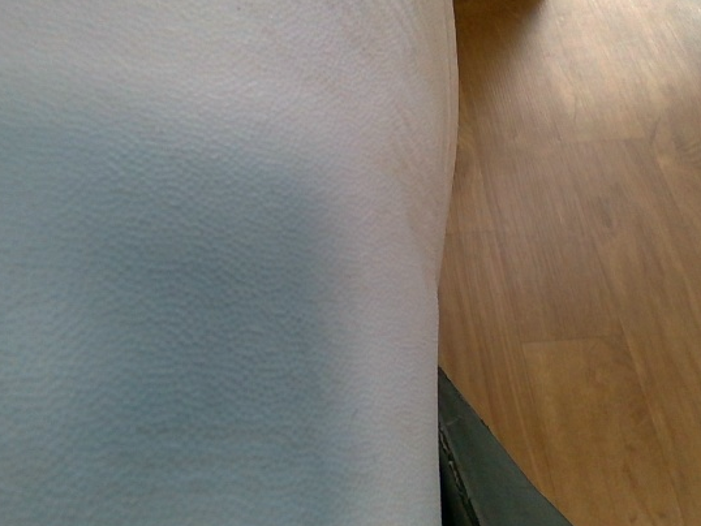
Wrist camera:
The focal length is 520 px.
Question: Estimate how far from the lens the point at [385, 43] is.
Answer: 7 cm

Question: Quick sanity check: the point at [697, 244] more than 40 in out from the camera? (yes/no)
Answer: No

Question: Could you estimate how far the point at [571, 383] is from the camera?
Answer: 50 cm

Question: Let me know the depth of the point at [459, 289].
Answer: 55 cm

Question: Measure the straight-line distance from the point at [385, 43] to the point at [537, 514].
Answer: 6 cm

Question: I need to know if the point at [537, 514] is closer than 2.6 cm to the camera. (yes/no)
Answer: No

